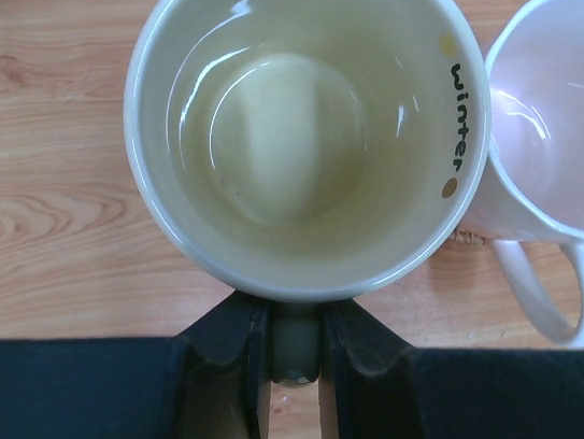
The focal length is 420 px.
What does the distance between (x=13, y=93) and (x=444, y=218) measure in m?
0.236

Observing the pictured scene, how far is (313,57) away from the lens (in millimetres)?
132

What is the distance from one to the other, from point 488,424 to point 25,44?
0.276 m

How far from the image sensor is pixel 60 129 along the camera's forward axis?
22.5cm

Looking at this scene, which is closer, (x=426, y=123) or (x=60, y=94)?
(x=426, y=123)

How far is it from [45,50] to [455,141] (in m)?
0.226

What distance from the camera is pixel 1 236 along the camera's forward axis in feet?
0.724

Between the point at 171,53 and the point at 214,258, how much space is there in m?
0.050

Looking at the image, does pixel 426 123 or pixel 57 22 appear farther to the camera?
pixel 57 22

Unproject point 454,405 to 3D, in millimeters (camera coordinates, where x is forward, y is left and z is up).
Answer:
(31, -12, -14)

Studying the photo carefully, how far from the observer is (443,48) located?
0.099 metres

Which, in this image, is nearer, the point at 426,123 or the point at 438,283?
the point at 426,123

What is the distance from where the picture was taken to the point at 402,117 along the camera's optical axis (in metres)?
0.123

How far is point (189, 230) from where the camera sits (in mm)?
96

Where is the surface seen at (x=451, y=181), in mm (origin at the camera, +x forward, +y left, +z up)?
(100, -38, 9)

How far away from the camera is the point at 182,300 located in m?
0.221

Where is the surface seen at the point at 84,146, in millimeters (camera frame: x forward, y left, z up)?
(225, 111, 39)

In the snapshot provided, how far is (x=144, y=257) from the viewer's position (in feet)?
0.728

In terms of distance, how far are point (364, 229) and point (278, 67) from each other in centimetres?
5.8

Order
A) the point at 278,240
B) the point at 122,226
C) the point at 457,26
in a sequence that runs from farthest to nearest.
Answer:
the point at 122,226
the point at 278,240
the point at 457,26

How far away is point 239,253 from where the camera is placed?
0.349ft

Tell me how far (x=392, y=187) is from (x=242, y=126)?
5.2cm

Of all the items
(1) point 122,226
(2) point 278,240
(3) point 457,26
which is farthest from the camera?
(1) point 122,226
